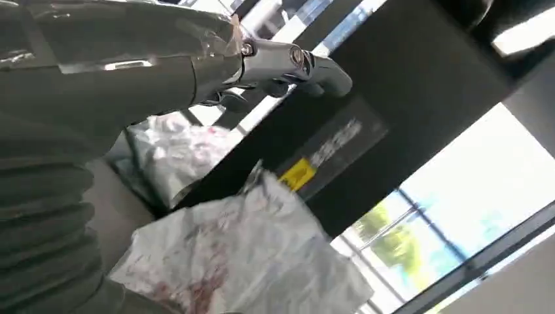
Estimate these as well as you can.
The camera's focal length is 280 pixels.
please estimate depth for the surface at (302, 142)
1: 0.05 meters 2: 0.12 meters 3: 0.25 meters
3
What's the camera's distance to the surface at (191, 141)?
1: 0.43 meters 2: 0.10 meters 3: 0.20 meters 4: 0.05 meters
1
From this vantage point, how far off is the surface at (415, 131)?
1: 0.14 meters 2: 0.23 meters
2
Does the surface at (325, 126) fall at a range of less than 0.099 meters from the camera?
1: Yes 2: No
2
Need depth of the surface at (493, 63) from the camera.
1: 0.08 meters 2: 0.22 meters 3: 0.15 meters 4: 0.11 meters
2
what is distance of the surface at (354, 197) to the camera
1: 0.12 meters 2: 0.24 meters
2
